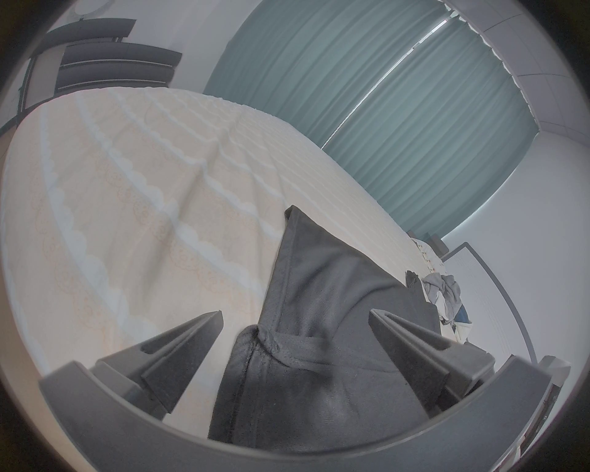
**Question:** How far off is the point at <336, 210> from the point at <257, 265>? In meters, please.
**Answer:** 0.284m

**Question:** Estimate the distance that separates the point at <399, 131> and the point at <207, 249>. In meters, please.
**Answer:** 1.724m

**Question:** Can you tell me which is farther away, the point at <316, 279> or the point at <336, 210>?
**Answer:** the point at <336, 210>

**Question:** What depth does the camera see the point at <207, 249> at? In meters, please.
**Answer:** 0.124m

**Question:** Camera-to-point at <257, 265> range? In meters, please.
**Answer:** 0.147m

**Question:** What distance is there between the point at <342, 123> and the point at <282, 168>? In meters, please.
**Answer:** 1.358m

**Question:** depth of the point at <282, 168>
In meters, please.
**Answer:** 0.337m

